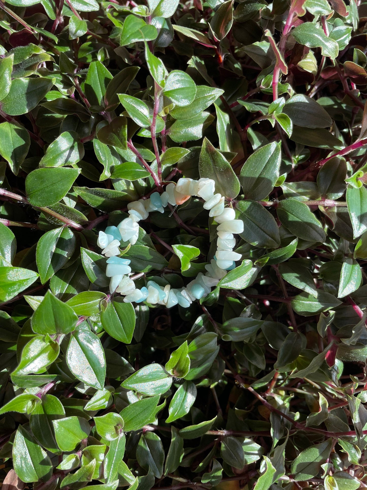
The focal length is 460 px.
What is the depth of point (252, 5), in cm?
25.2
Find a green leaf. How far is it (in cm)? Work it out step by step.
Position in the image: (218, 170)
Opposite edges: (202, 141), (235, 197)
Apparent span = √((235 − 202)² + (197 − 141)²) = 65 px
Physical span ≈ 3.1 cm
Distance from the camera = focal length × physical span / apparent span = 460 × 3.1 / 65 = 21.9 cm
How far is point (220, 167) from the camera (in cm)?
22.1
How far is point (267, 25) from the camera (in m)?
0.268
